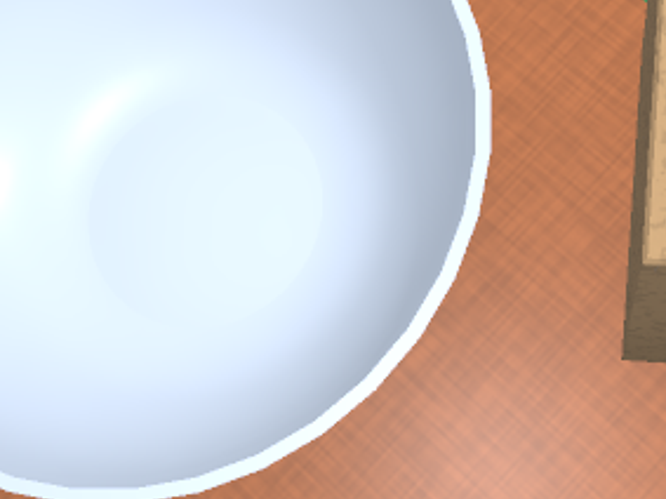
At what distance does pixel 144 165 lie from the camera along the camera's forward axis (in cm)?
27.2

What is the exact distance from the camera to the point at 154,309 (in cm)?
25.9

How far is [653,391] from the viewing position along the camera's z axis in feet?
0.749

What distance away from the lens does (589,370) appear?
0.765ft

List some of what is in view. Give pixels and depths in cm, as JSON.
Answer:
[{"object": "bowl", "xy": [142, 161], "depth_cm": 27.2}]
